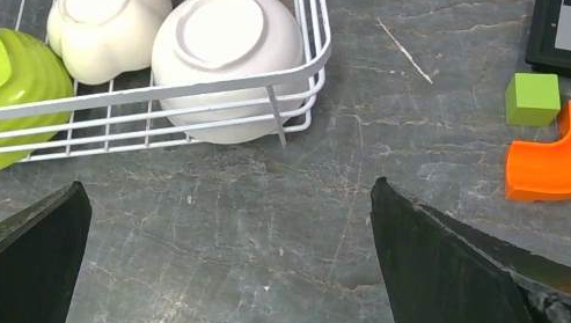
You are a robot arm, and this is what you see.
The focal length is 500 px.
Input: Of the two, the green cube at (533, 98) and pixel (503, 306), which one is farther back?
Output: The green cube at (533, 98)
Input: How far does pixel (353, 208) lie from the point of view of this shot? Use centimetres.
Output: 32.8 cm
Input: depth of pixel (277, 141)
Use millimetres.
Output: 353 mm
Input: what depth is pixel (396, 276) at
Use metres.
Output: 0.130 m
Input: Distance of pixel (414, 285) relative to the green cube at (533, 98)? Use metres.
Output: 0.243 m
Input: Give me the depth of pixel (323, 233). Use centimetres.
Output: 32.3 cm
